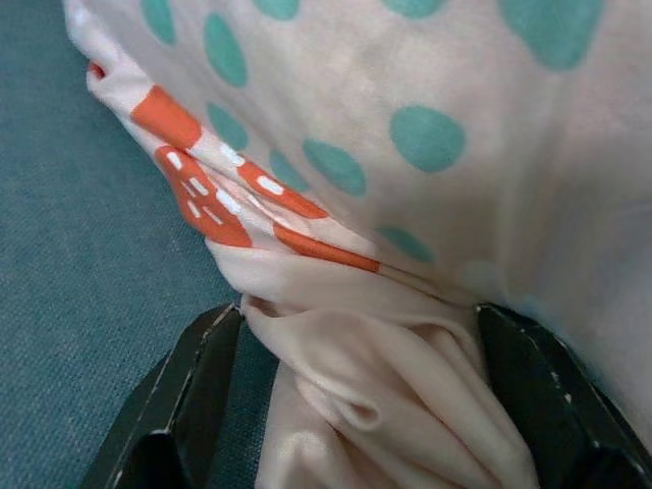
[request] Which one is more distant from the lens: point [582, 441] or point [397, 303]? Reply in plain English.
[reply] The more distant is point [397, 303].
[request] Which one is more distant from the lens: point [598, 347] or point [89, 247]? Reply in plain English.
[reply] The more distant is point [89, 247].
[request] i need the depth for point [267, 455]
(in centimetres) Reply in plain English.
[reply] 8.8 centimeters from the camera.
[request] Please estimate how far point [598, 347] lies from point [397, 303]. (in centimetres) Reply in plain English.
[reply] The distance is about 4.1 centimeters.
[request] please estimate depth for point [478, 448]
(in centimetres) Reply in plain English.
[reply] It's about 8.1 centimeters away.
